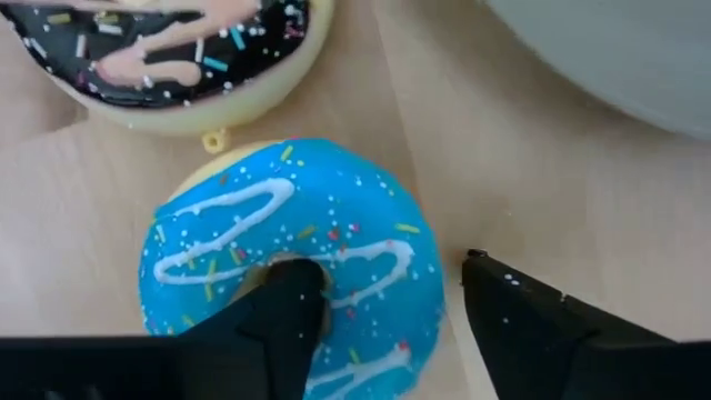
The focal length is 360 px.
<question>Distance, point 373,187 to the chocolate sprinkled donut at 166,56? Answer in a sentence.</question>
<answer>Point 373,187 and the chocolate sprinkled donut at 166,56 sit about 5.7 cm from each other.</answer>
<question>is the camera less than 12 cm away from the chocolate sprinkled donut at 166,56</question>
<answer>yes</answer>
<question>Point 600,48 closer than point 649,379?</question>
<answer>no</answer>
<question>please estimate depth for point 472,173
Answer in a sentence.</question>
<answer>Point 472,173 sits 10.7 cm from the camera.</answer>
<question>Which has the lower depth value, point 633,286 or the bright blue donut at 222,235? Answer in a sentence.</question>
<answer>In the comparison between point 633,286 and the bright blue donut at 222,235, the closer to the camera is the bright blue donut at 222,235.</answer>
<question>From where this photo was taken, how far away is point 373,187? Answer in a sentence.</question>
<answer>Seen from the camera, point 373,187 lies at a depth of 8.3 cm.</answer>
<question>So how far away from us is point 587,118 in this picture? Answer in a sentence.</question>
<answer>As far as I can tell, point 587,118 is 10.1 cm from the camera.</answer>
